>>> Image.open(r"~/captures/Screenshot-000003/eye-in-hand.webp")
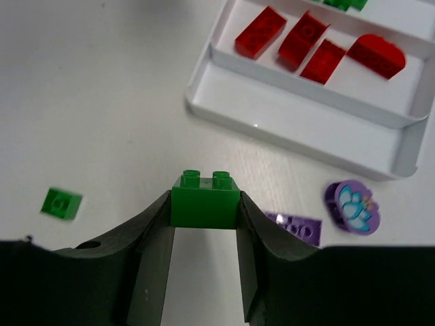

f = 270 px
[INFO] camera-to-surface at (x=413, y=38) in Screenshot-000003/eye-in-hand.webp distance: 314 mm
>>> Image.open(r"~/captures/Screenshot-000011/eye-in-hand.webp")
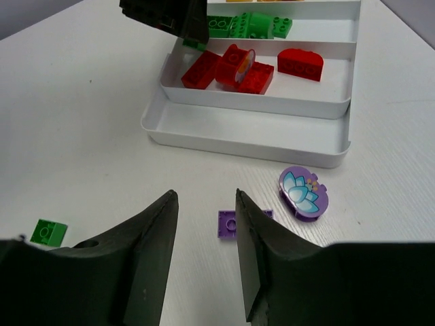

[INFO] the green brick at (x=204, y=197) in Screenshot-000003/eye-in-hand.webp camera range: 125 mm
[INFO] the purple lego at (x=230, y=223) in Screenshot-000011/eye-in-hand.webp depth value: 315 mm
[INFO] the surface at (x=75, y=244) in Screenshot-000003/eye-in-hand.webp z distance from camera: 323 mm
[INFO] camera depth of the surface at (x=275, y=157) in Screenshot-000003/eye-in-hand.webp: 332 mm
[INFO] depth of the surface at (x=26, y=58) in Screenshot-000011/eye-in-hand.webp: 555 mm
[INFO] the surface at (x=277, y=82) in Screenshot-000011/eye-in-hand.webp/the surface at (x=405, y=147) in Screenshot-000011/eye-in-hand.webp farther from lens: the surface at (x=277, y=82) in Screenshot-000011/eye-in-hand.webp
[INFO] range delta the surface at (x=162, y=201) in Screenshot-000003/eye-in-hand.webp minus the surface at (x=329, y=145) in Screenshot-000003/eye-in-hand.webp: -205 mm
